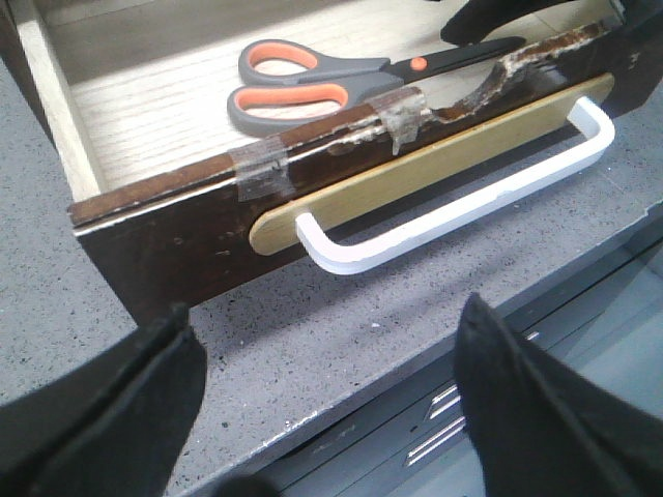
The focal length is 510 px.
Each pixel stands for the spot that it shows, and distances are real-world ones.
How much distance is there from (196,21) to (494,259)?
0.881 ft

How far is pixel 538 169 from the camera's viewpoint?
0.744 ft

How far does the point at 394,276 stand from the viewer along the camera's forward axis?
369 mm

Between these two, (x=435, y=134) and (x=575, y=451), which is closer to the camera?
(x=575, y=451)

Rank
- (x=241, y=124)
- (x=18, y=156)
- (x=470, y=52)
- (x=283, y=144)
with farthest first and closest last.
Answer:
(x=18, y=156)
(x=470, y=52)
(x=241, y=124)
(x=283, y=144)

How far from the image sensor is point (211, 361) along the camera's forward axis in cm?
33.1

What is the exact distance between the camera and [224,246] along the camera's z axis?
0.204m

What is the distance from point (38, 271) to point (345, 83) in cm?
26.2

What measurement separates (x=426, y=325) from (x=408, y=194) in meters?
0.133

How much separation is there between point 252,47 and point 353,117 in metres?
0.145

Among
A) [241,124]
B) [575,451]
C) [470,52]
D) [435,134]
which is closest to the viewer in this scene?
[575,451]

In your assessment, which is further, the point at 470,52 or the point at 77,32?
the point at 77,32

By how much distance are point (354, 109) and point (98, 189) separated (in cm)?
10.1

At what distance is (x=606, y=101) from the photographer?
27.4 centimetres

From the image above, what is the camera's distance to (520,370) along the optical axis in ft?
0.287

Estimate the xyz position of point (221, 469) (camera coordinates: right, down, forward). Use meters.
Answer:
(-0.064, 0.141, 0.295)

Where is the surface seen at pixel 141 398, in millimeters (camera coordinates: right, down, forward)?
(-31, 28, 84)

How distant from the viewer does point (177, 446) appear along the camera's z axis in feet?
0.334

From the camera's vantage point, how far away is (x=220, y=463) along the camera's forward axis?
0.297 metres

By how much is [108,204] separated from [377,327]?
0.221 meters

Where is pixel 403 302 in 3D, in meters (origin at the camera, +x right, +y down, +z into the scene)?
(0.050, 0.054, 0.356)

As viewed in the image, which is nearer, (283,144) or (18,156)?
(283,144)

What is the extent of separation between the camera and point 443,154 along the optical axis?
0.741 ft
